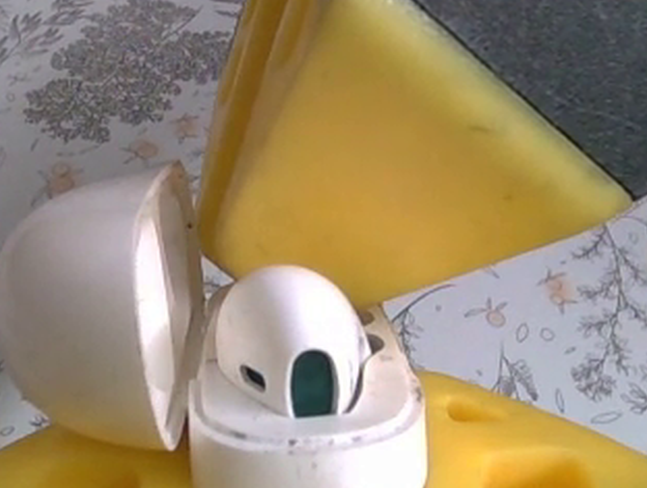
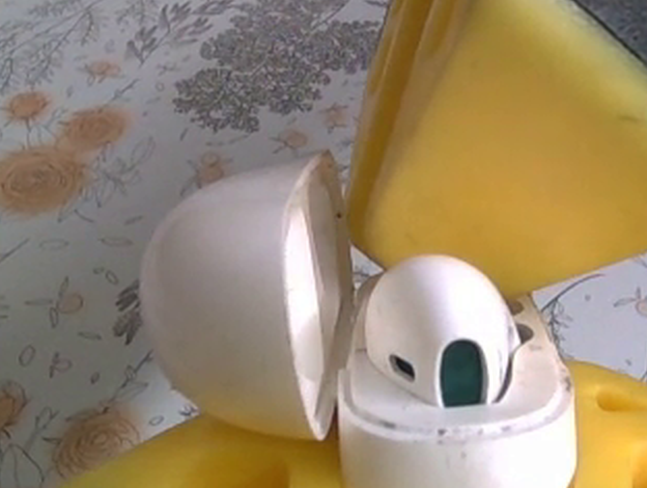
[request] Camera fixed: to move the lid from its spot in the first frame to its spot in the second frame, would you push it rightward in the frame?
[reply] yes
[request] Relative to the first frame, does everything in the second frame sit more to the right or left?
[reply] right
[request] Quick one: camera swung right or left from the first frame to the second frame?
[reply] left
